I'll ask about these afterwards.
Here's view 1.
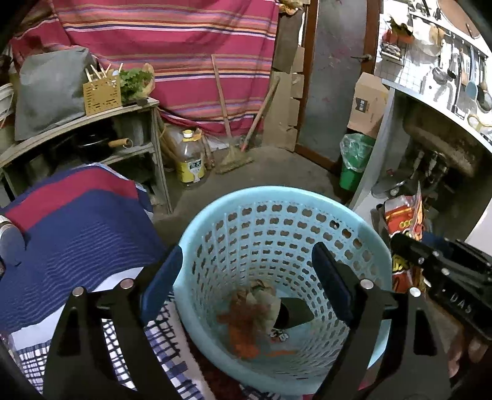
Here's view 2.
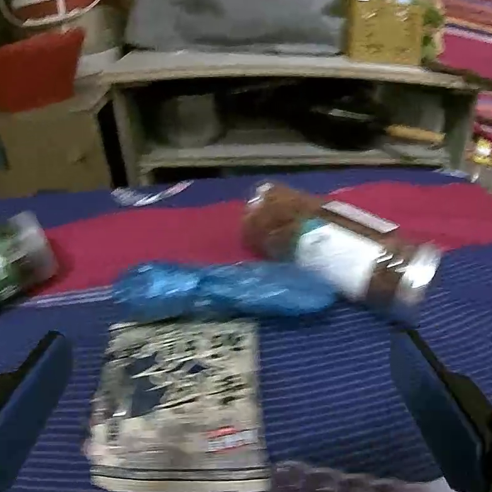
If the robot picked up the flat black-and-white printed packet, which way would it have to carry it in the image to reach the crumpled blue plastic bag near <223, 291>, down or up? up
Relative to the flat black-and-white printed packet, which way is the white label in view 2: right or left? right
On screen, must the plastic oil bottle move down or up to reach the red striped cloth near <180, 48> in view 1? up
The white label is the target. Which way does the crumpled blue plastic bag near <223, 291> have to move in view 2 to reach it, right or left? right
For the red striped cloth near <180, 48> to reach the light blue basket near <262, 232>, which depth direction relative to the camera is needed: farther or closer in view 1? closer
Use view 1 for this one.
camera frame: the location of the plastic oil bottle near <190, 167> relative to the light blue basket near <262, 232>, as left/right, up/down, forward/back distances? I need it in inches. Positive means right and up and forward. -13.0, 8.5, 28.0
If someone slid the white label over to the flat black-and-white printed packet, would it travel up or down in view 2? down
